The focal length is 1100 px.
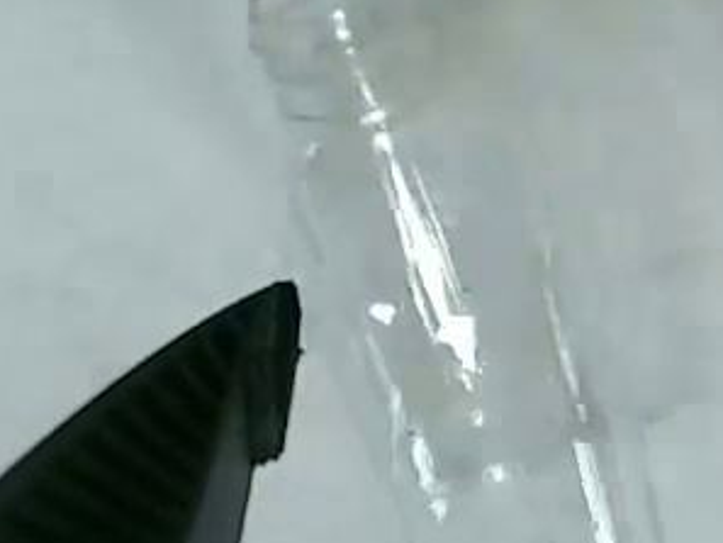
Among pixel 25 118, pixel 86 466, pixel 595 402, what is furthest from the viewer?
pixel 595 402

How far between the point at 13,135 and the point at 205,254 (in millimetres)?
35

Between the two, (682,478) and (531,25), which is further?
(682,478)

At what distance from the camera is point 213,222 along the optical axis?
16.4 centimetres

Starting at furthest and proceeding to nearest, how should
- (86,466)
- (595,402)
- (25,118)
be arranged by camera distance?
(595,402), (25,118), (86,466)

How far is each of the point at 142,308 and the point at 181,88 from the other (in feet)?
0.134

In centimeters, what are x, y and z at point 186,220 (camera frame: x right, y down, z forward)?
(-2.6, -0.8, 16.3)

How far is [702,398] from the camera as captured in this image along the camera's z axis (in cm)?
21.2

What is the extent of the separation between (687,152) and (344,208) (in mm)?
54

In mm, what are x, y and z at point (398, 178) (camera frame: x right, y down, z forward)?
(5, -14, 164)

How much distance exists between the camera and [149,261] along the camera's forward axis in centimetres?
16.7

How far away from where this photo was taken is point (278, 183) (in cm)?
16.1

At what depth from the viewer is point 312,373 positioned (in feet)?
0.622

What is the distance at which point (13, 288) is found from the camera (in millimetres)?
165

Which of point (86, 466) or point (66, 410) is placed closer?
point (86, 466)

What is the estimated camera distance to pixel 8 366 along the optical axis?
17.5cm

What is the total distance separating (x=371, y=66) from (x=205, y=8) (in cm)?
2.4

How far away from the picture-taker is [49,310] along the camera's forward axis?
0.169 meters

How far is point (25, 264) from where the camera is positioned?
0.163m

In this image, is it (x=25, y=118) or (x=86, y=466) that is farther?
(x=25, y=118)

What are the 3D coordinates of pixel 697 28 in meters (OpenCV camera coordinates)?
(0.047, -0.034, 0.155)

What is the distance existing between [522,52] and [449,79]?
0.035ft

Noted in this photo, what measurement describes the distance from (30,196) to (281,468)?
0.076m
